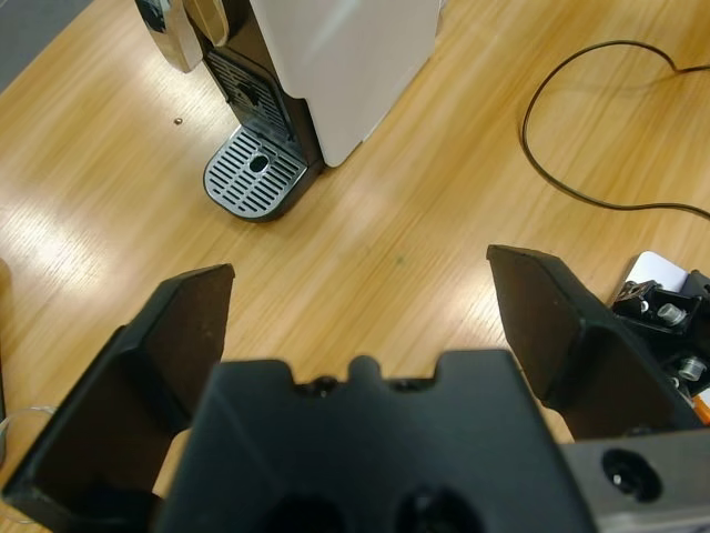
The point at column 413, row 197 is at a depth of 12.5 inches.
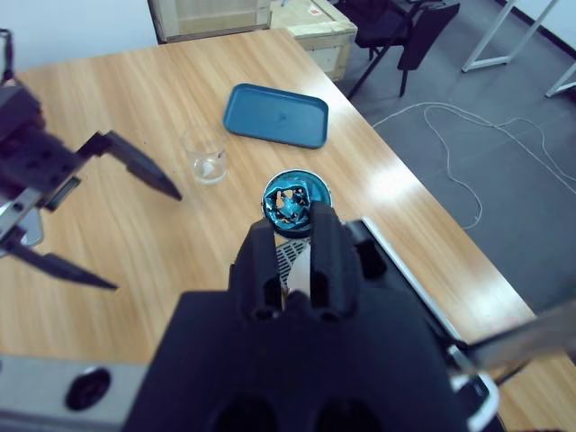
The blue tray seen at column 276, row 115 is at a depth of 25.0 inches.
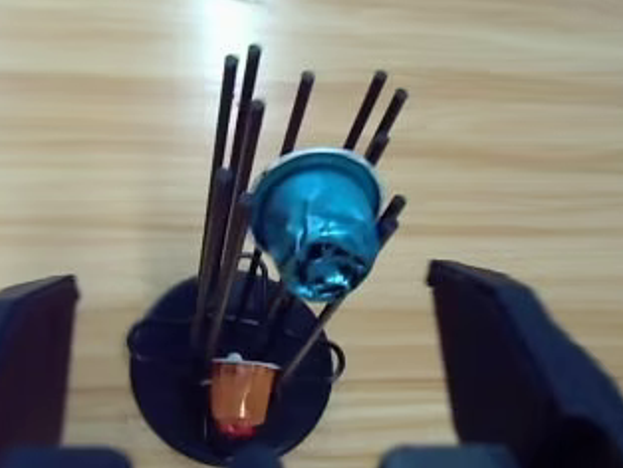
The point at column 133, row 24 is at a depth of 16.5 inches.
